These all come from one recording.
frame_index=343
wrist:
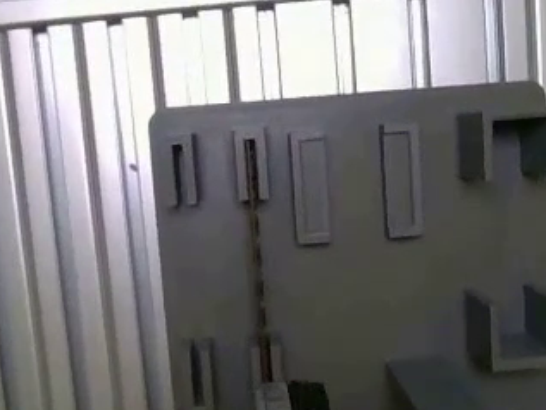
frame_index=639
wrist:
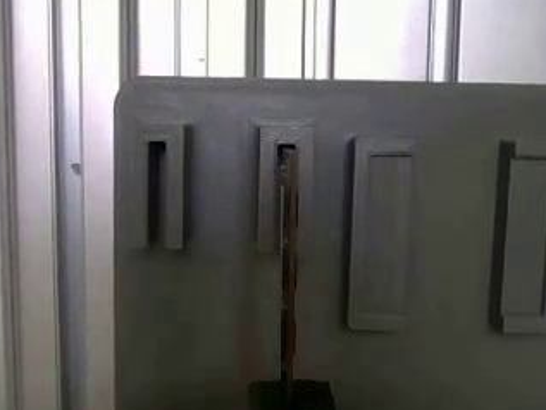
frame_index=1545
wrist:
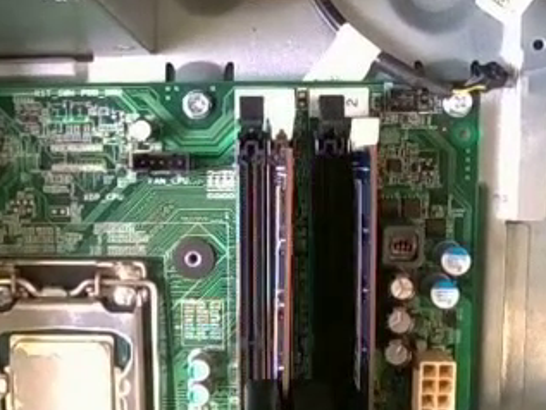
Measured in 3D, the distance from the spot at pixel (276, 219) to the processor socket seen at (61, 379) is 0.080 m.
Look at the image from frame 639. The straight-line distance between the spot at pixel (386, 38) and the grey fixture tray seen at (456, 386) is 0.113 m.
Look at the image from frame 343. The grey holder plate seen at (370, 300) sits 0.365 m from the camera.
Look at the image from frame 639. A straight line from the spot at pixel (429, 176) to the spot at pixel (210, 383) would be 0.094 m long.
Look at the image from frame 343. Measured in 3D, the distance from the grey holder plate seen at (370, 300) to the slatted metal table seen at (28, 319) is 0.187 m.
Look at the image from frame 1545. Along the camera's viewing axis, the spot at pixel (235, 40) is 0.198 m out.
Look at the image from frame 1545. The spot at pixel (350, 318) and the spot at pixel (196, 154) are 0.062 m apart.
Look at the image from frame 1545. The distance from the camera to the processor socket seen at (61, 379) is 0.192 m.
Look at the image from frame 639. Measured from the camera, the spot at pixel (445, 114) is 0.210 m away.
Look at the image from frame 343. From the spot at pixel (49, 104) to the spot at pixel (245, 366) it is 0.175 m.
